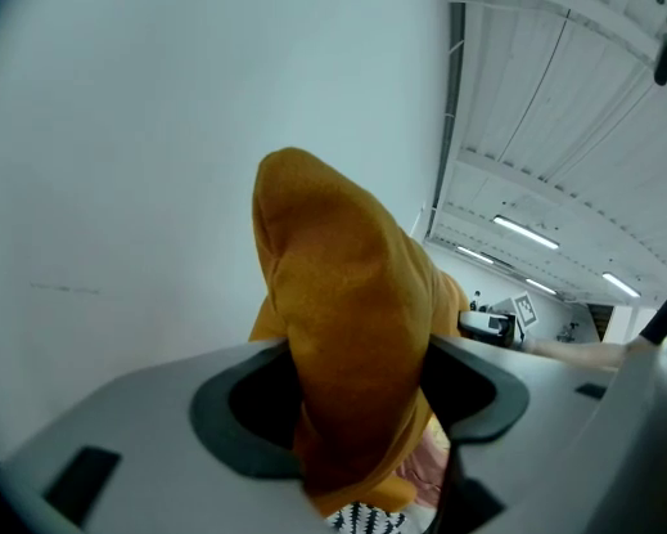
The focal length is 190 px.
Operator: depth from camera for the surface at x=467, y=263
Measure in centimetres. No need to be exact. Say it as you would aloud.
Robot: five hundred three centimetres
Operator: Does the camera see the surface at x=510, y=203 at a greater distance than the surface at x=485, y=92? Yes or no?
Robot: yes
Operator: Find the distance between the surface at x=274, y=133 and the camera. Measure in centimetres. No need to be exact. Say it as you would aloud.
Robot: twenty-nine centimetres
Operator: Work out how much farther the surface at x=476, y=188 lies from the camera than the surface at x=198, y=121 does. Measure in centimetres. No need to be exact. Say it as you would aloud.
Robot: two hundred thirteen centimetres
